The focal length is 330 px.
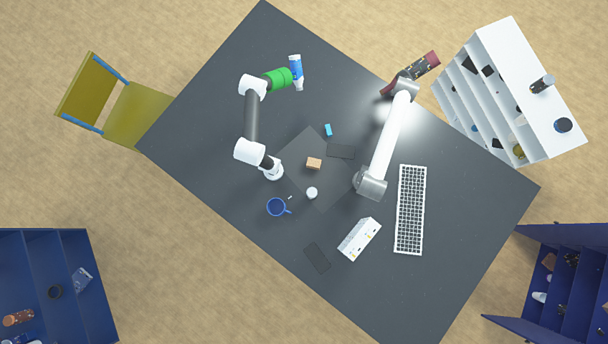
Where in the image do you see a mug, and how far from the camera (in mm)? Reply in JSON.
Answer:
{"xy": [277, 207], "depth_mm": 1629}

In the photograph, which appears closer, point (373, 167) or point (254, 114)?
point (254, 114)

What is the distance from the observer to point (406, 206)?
63.09 inches

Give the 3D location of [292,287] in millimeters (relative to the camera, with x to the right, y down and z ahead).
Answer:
(-88, 858, 2436)

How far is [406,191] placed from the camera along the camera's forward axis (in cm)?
161.2

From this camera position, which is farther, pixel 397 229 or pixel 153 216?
pixel 153 216

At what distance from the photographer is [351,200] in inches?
64.14

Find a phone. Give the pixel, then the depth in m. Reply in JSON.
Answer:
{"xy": [317, 258], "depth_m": 1.577}

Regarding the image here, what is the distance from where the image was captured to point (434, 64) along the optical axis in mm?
1493

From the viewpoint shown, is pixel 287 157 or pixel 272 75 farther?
pixel 287 157

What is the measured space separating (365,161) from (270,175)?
484 millimetres

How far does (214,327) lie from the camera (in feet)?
7.88

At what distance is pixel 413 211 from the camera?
5.231 ft

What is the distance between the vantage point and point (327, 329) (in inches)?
93.65

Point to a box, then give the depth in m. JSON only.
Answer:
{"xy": [358, 237], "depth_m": 1.333}

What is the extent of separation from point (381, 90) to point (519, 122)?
92.8cm

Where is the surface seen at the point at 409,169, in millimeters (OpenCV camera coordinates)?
(529, -13, 1634)

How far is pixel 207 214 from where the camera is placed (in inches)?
100.26

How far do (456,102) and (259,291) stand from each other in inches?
81.23

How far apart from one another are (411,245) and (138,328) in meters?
2.10
